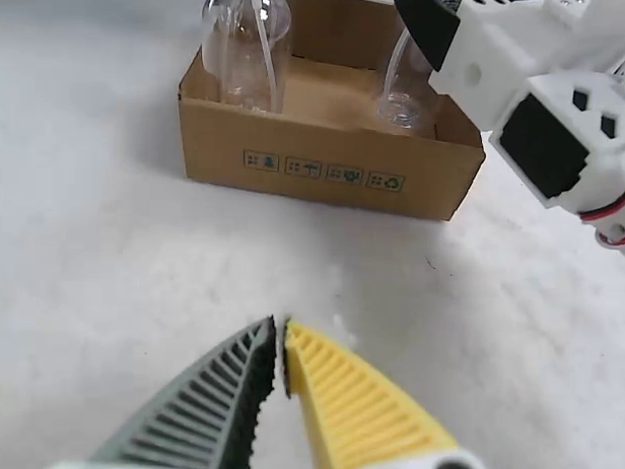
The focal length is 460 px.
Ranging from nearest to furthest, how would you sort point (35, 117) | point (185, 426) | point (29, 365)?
point (185, 426), point (29, 365), point (35, 117)

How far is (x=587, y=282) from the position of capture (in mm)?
280

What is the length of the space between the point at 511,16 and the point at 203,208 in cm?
18.9

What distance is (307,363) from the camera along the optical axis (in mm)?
114

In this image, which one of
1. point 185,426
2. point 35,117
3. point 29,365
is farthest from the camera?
point 35,117

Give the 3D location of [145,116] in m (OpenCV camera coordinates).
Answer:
(-0.120, -0.085, 0.332)

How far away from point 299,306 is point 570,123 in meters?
0.15

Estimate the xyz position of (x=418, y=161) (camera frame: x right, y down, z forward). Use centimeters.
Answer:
(6.3, -4.3, 27.3)

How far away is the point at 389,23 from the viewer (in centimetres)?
41.7

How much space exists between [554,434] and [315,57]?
37.2 cm

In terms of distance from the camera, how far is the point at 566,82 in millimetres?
187

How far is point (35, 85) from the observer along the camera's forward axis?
1.124ft

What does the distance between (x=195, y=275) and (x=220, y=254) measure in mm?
19

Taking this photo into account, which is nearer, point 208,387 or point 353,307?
point 208,387

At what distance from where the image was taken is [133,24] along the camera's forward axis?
0.42 m

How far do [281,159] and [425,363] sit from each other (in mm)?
144

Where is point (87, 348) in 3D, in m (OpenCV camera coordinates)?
(-0.107, 0.054, 0.219)

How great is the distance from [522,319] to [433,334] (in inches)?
2.15

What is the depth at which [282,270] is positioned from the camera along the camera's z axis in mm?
257

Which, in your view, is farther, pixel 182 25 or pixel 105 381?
pixel 182 25

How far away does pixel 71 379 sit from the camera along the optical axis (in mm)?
210

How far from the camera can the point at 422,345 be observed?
0.24 meters

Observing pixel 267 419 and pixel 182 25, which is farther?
pixel 182 25
